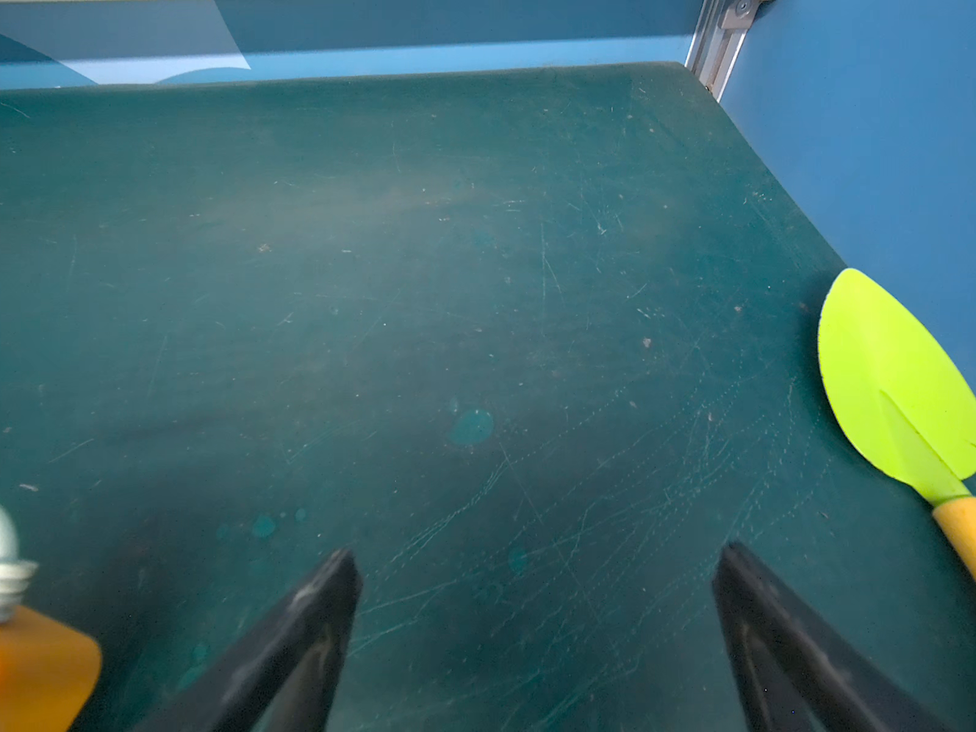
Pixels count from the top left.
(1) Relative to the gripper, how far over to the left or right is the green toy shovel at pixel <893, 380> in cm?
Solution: right: 18.5 cm
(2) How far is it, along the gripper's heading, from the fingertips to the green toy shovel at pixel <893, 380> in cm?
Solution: 11.9 cm
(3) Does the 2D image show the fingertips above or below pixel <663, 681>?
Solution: above
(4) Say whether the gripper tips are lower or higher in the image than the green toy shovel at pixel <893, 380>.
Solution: lower
